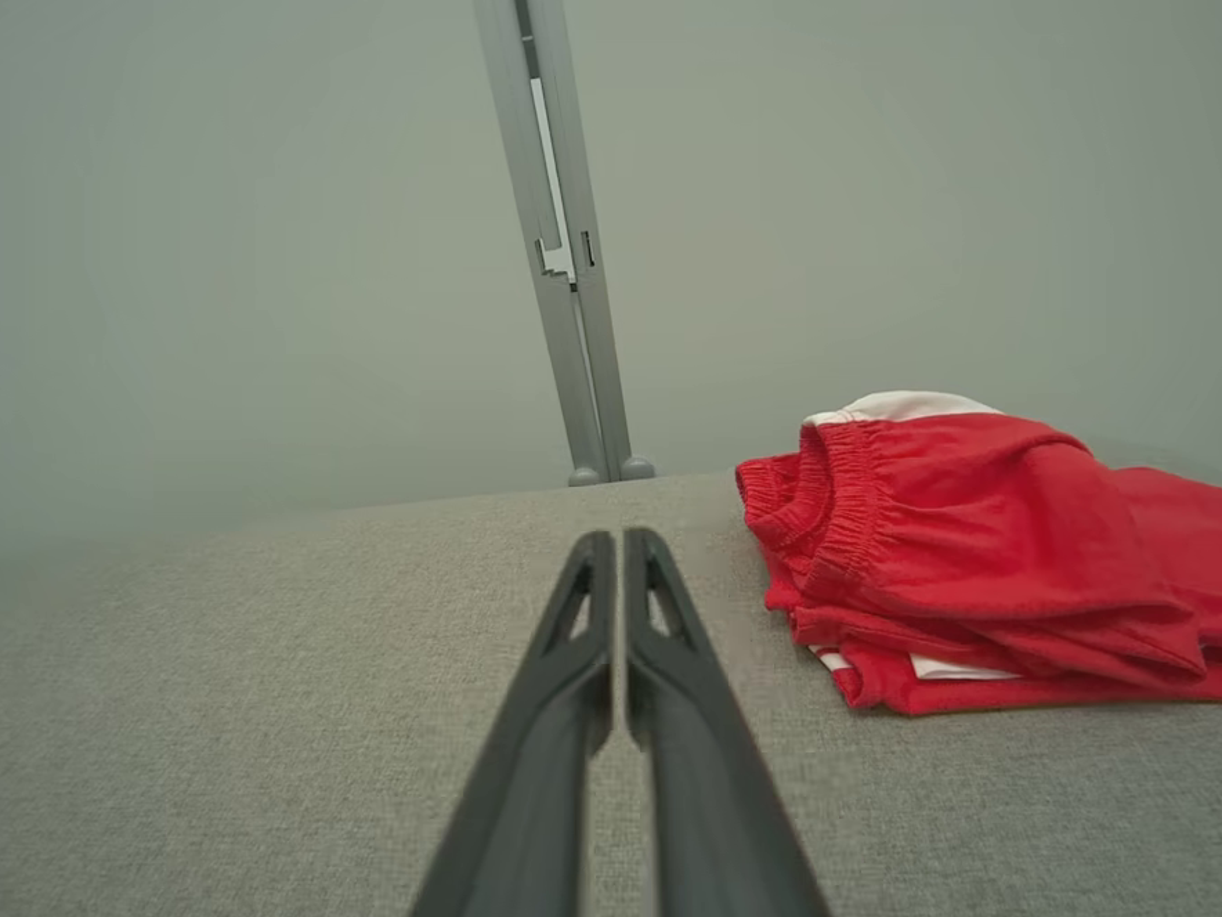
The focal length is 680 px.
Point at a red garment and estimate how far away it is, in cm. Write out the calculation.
Pixel: (973, 551)
Endpoints: (1074, 441), (1082, 702)
Apparent span = √((1082 − 1074)² + (702 − 441)²) = 261 px
Actual span ≈ 10.8 cm
Depth = focal length × actual span ÷ apparent span = 680 × 10.8 ÷ 261 = 28.1 cm
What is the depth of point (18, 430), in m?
0.782
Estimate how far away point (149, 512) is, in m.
0.827
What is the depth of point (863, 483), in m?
0.301
